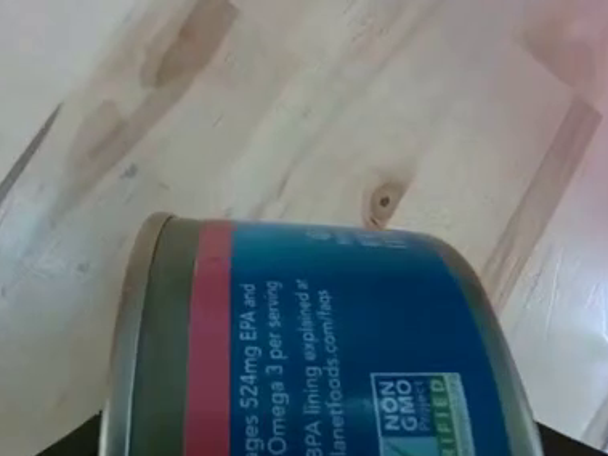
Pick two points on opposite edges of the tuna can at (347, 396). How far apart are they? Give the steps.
Real size ≈ 4.6 cm
Opposite edges: (111, 396), (523, 396)
Apparent size = 523 - 111 = 412 px
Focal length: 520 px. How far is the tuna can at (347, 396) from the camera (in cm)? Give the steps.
Distance = focal length × real size / apparent size = 520 × 4.6 / 412 = 5.8 cm
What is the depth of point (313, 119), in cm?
14.2
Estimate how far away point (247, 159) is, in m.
0.137
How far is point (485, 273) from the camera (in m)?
0.152
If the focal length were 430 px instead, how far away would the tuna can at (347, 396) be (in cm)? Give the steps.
Distance = focal length × real size / apparent size = 430 × 4.6 / 412 = 4.8 cm
